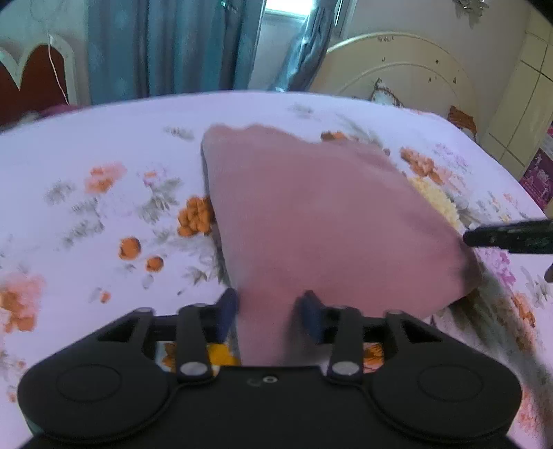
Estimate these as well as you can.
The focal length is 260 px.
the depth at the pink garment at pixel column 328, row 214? 22.5cm
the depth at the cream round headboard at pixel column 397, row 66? 118.5cm
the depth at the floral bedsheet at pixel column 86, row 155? 27.2cm
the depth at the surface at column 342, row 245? 20.6cm
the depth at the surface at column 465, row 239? 22.3cm
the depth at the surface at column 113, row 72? 84.6cm
